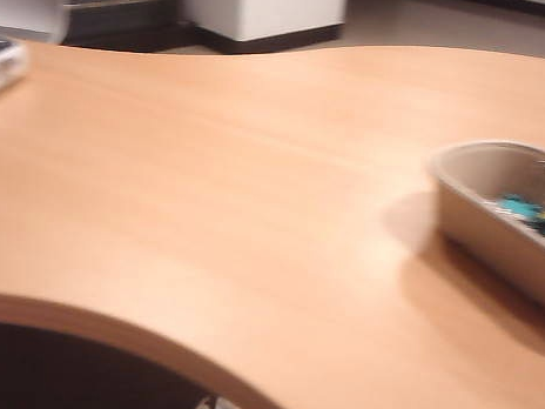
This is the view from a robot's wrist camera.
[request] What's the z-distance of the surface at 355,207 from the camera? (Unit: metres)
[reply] About 0.425 metres
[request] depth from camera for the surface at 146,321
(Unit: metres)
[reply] About 0.301 metres
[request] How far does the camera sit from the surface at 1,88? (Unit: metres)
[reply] About 0.579 metres
